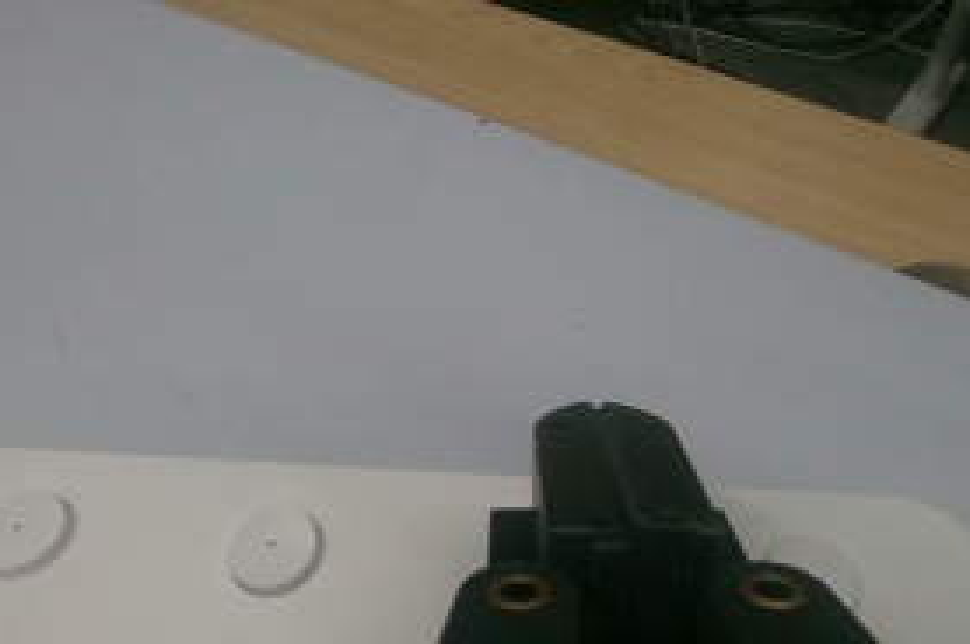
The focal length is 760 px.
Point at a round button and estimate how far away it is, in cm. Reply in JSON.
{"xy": [274, 544], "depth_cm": 12.2}
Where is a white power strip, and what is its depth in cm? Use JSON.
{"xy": [36, 603], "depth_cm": 11.7}
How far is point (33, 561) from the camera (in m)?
0.120
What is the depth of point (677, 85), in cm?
29.1
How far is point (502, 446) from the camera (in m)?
0.172
